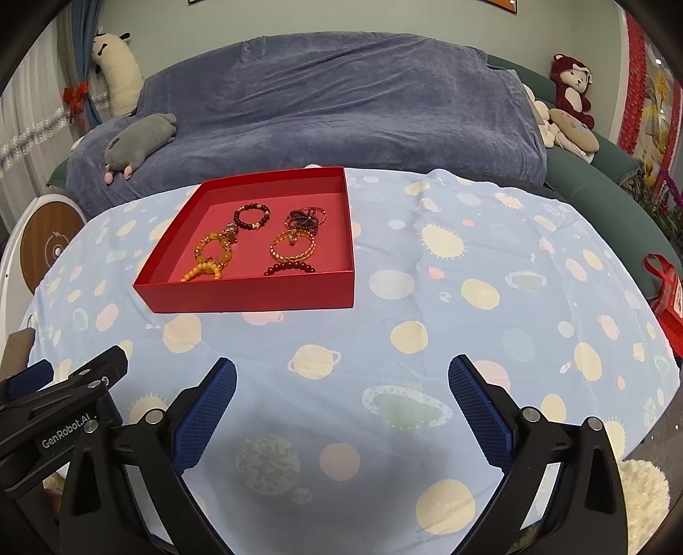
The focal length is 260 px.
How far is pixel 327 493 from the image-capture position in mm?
147

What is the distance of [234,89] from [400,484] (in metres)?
1.540

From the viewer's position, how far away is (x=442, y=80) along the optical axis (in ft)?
3.159

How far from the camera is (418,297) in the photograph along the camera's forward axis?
265mm

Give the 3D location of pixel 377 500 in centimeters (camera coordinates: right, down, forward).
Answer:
(2.4, 15.1, 14.1)

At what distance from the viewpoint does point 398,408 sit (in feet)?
0.628

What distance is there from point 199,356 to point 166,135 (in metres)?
1.323

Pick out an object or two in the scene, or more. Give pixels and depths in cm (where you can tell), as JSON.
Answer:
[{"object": "beaded bracelets", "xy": [252, 216]}, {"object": "tablecloth", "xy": [427, 299], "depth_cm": 26.4}, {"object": "tangled necklace", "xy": [305, 217]}, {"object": "gold chain bangle", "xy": [293, 245]}, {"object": "red box", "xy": [255, 294], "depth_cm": 23.8}]

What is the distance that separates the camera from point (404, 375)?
211 mm

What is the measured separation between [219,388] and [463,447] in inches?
7.17

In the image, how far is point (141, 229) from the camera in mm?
390

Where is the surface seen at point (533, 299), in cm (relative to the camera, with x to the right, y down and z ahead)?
(23.0, 1.4, 26.0)

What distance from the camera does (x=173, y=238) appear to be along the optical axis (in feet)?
0.991

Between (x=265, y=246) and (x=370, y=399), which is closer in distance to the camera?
(x=370, y=399)

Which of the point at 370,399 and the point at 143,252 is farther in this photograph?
the point at 143,252

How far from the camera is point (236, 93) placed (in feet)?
3.239

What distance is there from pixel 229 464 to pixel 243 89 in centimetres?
145.0

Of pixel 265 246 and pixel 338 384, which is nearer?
pixel 338 384
